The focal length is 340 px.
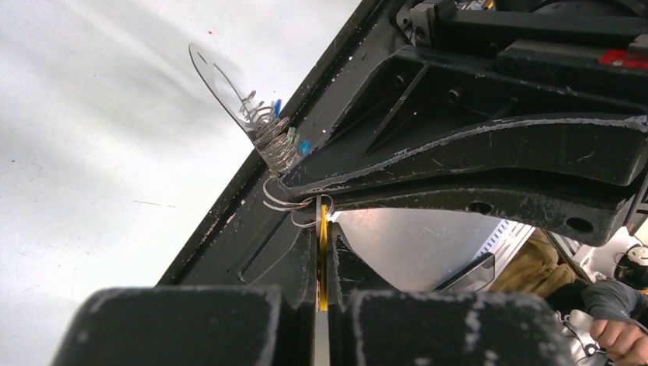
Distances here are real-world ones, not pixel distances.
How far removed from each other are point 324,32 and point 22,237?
1.200 feet

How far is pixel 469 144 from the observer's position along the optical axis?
0.365 feet

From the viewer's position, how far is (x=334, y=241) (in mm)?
112

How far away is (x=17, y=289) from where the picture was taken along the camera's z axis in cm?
33.1

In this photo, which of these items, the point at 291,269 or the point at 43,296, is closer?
the point at 291,269

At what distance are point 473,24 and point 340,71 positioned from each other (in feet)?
0.90

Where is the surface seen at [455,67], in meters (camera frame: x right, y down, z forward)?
(0.049, -0.044, 0.125)

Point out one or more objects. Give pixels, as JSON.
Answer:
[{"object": "grey-beige keyring", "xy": [216, 79]}]

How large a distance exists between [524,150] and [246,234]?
0.36 metres

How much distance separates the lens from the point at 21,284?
331 mm

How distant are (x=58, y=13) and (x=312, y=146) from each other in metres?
0.26

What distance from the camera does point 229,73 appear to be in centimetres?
34.4

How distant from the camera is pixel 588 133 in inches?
3.63

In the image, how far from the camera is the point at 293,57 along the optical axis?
368 millimetres

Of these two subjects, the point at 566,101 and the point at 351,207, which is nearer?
the point at 566,101

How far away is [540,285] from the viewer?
923 millimetres

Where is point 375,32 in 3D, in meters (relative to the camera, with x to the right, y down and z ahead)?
(0.061, -0.177, 0.393)

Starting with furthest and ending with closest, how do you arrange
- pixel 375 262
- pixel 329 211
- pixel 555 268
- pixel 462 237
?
pixel 555 268
pixel 462 237
pixel 375 262
pixel 329 211
